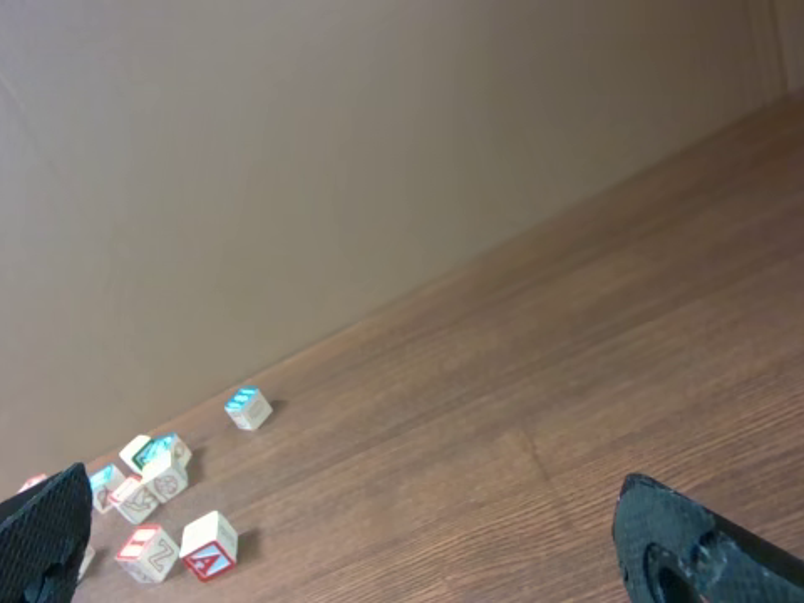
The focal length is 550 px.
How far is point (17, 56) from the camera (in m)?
0.516
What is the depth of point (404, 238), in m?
0.615
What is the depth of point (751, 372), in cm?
31.2
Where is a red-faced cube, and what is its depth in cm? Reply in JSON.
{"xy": [211, 541], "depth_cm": 37.7}
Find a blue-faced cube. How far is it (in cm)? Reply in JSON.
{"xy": [248, 407], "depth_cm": 54.0}
